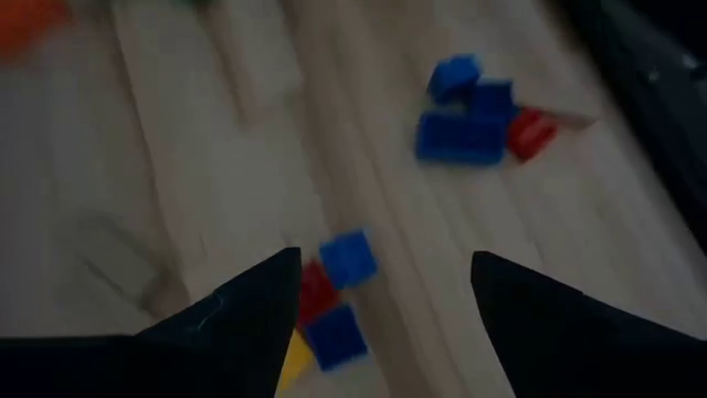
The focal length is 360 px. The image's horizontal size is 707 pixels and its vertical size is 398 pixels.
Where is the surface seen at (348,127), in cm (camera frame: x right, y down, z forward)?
(-0.6, -6.0, 29.2)

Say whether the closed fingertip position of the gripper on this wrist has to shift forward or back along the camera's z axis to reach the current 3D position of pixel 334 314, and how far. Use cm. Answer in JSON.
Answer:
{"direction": "forward", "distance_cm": 12.4}

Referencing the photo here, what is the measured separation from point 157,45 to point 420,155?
0.24 m

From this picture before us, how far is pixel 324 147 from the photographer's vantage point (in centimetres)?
28.6

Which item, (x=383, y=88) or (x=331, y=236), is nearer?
(x=331, y=236)

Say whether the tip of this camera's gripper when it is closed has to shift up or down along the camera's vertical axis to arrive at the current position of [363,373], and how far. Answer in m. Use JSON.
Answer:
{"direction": "down", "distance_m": 0.100}

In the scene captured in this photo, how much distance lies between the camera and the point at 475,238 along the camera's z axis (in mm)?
276

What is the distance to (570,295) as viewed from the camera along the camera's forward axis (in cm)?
7.5

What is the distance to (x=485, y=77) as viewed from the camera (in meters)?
0.31

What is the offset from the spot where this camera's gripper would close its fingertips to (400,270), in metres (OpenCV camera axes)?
(0.022, 0.033, 0.157)

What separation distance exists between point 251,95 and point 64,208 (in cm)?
16.1

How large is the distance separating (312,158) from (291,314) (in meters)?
0.20

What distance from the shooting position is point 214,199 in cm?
27.0

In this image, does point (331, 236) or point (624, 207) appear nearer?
point (331, 236)

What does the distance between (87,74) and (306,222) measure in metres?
0.22

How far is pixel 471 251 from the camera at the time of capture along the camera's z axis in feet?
0.90

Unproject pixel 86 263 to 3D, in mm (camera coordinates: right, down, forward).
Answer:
(-181, 42, 238)

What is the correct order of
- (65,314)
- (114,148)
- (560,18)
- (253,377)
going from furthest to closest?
(560,18) → (114,148) → (65,314) → (253,377)

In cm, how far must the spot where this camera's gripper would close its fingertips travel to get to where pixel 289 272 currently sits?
3.3

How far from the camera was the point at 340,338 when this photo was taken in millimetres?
230

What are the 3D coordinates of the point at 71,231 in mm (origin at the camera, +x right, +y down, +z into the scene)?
(-195, 21, 243)

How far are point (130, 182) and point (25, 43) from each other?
0.505ft

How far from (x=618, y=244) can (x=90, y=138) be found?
42.4 cm

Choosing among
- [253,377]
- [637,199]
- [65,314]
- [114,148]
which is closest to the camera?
[253,377]

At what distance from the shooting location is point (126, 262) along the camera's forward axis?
24.0 cm

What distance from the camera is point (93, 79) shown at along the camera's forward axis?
28.8cm
